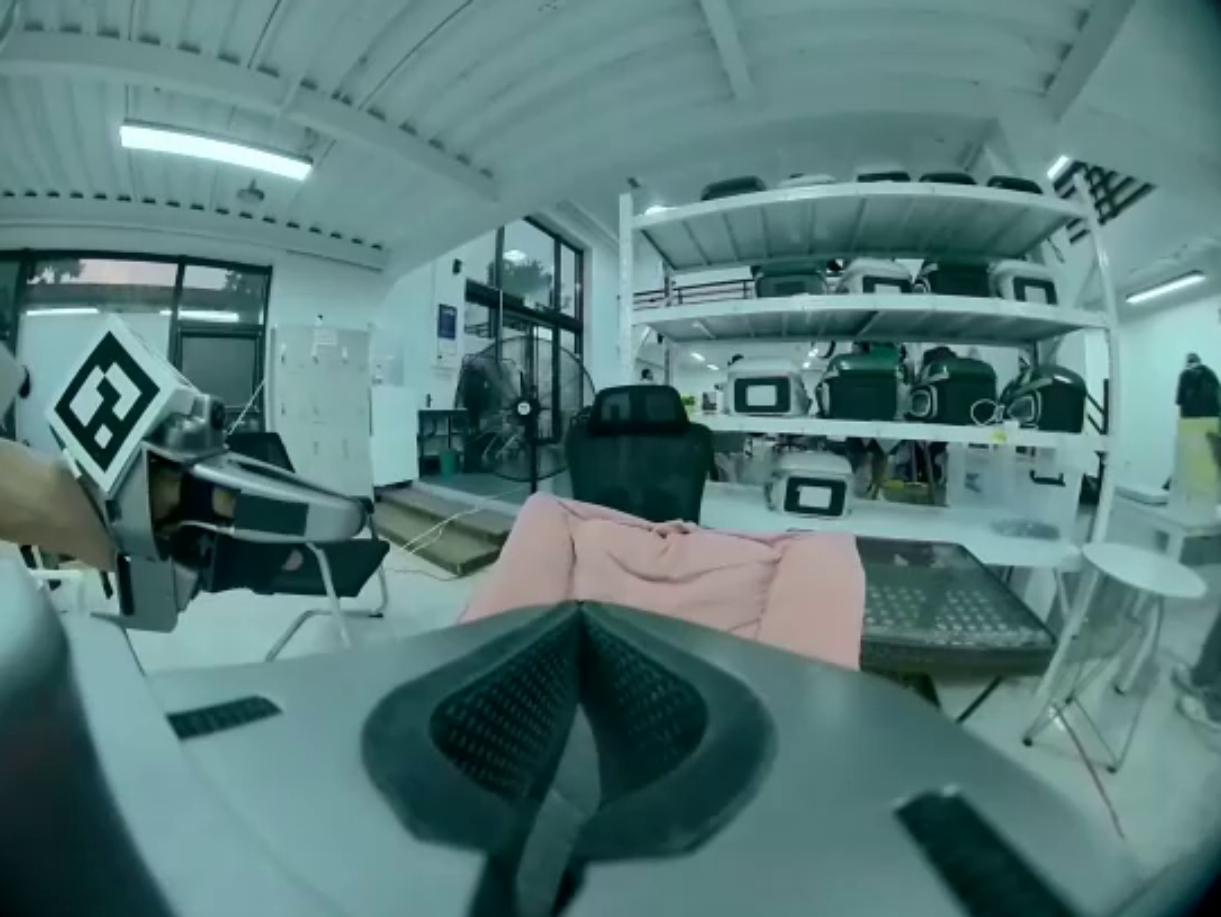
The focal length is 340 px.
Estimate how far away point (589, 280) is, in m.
6.654
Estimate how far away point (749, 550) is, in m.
0.531
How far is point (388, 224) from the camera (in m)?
2.866
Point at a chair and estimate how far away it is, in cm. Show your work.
Position in the image: (636, 465)
Endpoints: (566, 448), (712, 454)
Span in pixels = √((712 − 566)² + (454 − 448)²) = 146 px
True span ≈ 52.1 cm
Distance = focal length × true span / span in pixels = 340 × 52.1 / 146 = 121.3 cm
